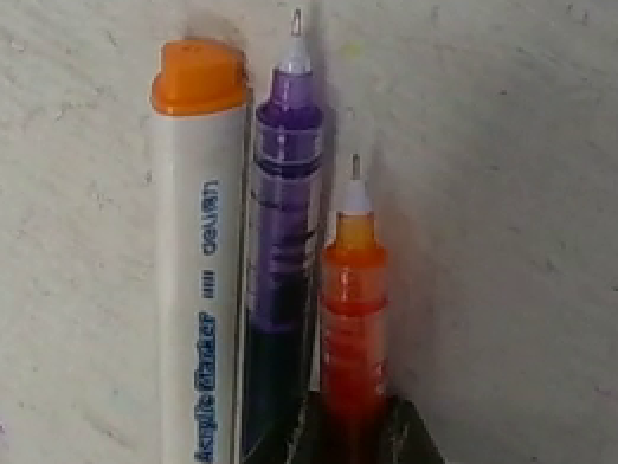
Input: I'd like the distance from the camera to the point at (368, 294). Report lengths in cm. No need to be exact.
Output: 13
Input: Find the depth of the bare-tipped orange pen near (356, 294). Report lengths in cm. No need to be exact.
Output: 13
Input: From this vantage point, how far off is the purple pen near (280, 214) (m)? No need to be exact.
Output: 0.13
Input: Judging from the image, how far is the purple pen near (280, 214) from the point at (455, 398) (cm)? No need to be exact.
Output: 4
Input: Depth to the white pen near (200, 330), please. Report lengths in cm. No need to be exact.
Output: 15
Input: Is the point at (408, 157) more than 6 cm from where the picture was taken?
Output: Yes.
